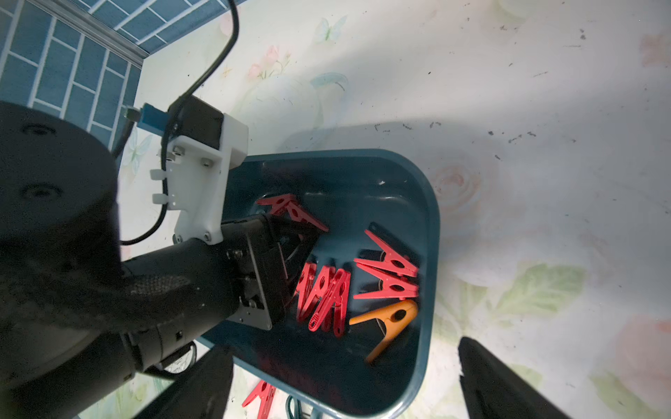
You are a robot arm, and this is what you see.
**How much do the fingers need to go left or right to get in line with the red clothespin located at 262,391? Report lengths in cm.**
8.0 cm left or so.

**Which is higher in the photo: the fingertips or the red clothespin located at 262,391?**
In the photo, the fingertips appear higher than the red clothespin located at 262,391.

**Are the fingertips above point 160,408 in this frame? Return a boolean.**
True.

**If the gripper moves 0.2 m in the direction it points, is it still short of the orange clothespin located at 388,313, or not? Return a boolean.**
False

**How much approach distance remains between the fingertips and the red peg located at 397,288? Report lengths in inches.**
Approx. 3.6 in.

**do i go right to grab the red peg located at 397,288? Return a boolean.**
True

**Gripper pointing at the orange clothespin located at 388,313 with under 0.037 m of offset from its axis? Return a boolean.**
False

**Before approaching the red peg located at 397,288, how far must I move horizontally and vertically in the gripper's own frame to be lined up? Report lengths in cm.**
The in-plane displacement from the gripper axis to the red peg located at 397,288 amounts to 4.8 cm right and 5.2 cm down.

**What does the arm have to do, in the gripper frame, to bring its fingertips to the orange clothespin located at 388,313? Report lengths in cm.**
It's 3.9 cm right, 6.5 cm down and 7.9 cm forward in the gripper's frame.

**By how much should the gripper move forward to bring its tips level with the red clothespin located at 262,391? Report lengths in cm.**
Roughly 7.8 cm.

